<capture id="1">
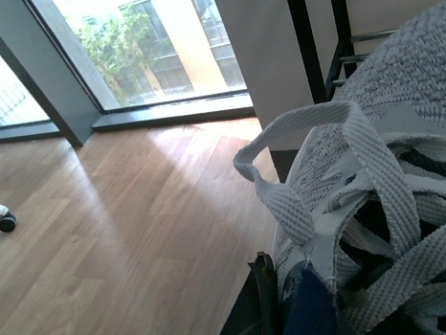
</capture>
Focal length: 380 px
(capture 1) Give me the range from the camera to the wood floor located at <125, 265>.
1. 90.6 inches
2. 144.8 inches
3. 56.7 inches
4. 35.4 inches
4. 35.4 inches

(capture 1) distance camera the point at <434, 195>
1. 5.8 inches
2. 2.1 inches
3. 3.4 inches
3. 3.4 inches

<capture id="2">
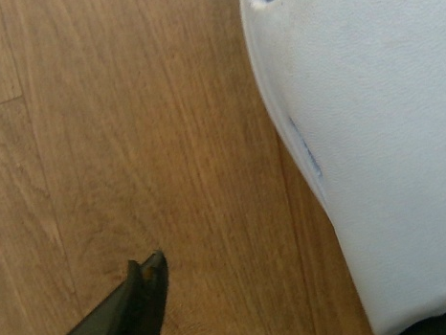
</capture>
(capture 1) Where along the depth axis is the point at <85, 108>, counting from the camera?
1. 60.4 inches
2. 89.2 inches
1. 60.4 inches

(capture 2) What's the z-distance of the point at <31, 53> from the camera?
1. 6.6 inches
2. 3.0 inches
1. 6.6 inches

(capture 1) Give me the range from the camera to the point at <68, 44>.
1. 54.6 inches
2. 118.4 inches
1. 54.6 inches

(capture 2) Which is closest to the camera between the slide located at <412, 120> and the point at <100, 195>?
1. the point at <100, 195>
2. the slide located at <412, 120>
2. the slide located at <412, 120>

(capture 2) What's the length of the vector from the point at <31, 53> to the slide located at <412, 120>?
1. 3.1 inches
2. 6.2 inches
2. 6.2 inches

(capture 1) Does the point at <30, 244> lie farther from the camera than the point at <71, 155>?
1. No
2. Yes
1. No

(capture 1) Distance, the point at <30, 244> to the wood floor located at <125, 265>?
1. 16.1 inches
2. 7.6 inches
1. 16.1 inches

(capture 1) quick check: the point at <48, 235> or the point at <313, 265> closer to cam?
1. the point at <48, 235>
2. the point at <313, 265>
2. the point at <313, 265>

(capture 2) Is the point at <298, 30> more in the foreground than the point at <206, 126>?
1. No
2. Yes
2. Yes

